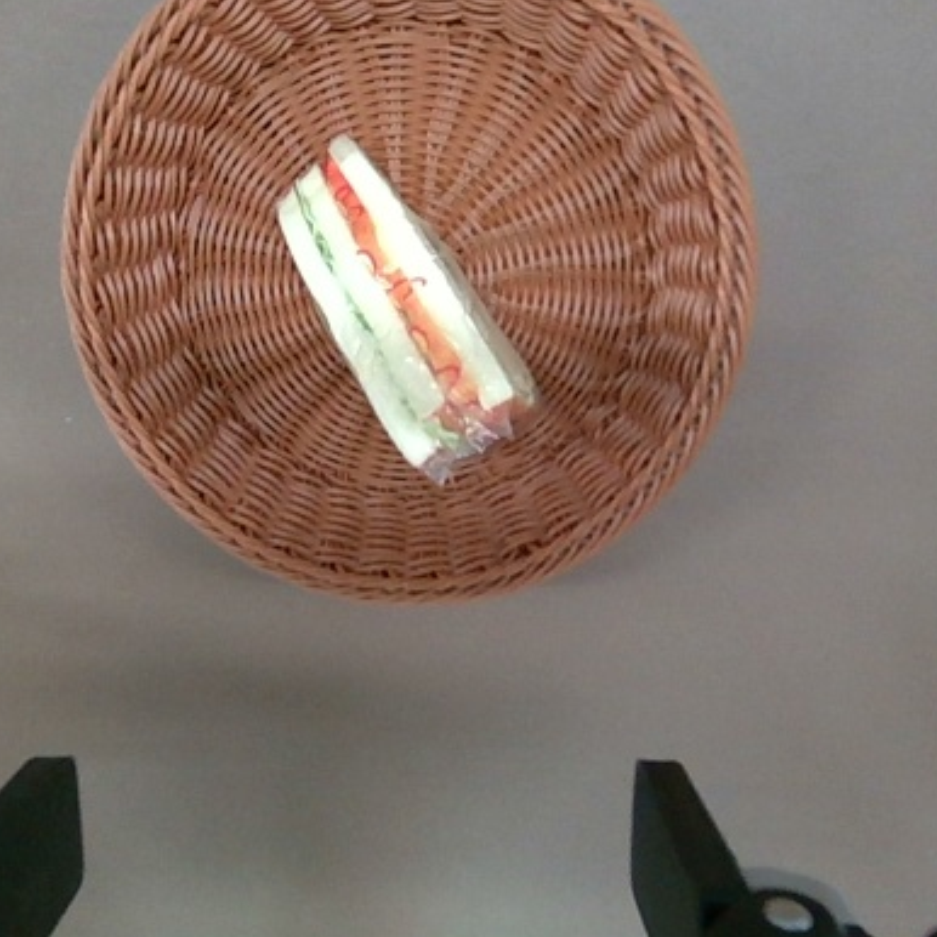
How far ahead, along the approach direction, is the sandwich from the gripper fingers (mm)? Roughly 208 millimeters
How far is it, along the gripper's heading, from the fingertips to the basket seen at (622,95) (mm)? Roughly 256 millimeters
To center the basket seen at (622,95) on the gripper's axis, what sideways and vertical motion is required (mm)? 92 millimeters to the right, 168 millimeters up
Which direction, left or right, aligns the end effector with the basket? Right
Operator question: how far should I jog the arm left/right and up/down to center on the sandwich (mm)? 3 millimeters to the right, 78 millimeters up
